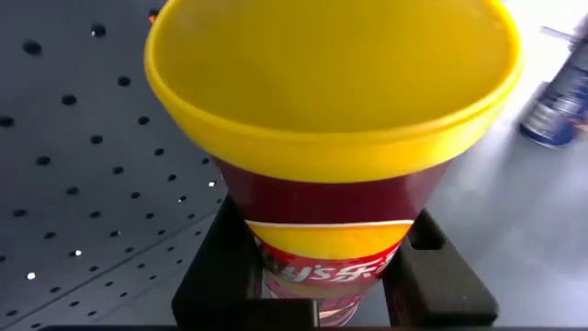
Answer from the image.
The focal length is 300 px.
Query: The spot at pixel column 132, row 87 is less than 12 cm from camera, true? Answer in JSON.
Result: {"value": false}
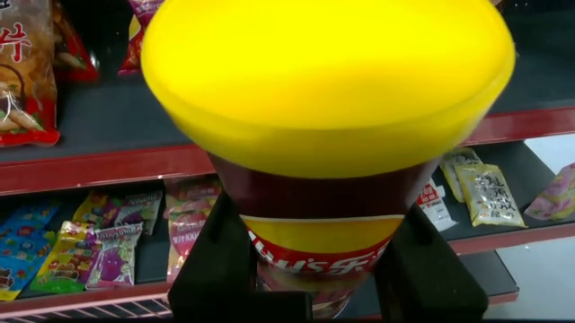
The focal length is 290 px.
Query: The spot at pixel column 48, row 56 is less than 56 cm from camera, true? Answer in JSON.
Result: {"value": true}
